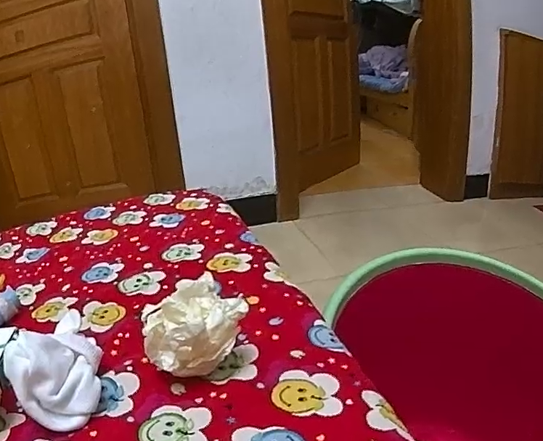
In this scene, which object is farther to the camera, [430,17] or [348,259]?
[430,17]

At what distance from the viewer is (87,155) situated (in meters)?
1.747

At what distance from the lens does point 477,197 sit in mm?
2159

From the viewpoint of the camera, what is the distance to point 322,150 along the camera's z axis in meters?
2.281

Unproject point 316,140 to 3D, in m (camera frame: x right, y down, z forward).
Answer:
(0.227, -0.409, 2.218)

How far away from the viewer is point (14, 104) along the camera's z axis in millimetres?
1624

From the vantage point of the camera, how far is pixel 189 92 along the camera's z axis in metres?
1.547

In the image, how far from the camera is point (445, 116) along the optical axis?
2.023 meters

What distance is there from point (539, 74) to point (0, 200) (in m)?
2.674

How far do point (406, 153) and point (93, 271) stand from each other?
2.762 m

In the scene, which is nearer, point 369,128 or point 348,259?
point 348,259

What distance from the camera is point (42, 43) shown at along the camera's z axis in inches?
60.87

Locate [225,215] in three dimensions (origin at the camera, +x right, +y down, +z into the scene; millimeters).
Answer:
(-48, -5, 471)

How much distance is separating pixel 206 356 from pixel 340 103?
7.452ft

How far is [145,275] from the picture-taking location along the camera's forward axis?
351mm

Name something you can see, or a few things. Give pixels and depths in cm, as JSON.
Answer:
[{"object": "separate paper ball", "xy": [194, 323], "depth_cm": 22.9}]

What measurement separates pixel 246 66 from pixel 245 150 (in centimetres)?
32.8

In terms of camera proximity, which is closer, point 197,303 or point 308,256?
point 197,303
